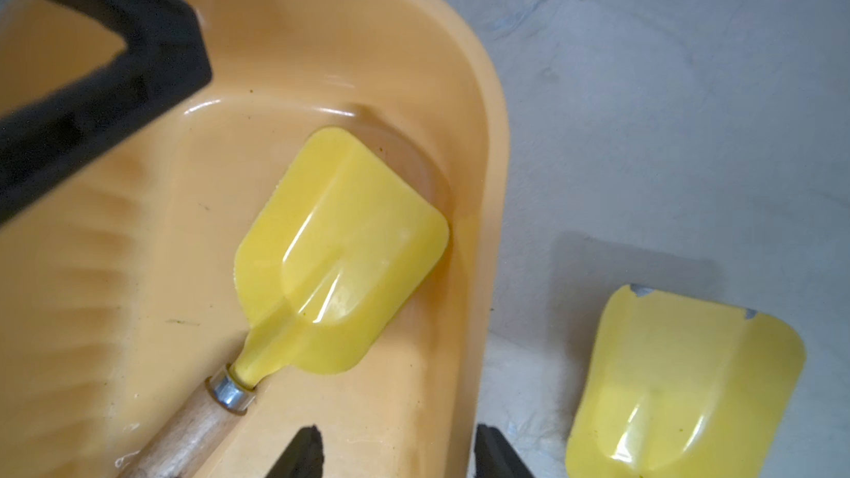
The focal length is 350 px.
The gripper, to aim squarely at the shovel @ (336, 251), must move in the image up.
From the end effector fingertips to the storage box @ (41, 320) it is 142 mm.
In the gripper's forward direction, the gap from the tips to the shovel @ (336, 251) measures 62 mm.
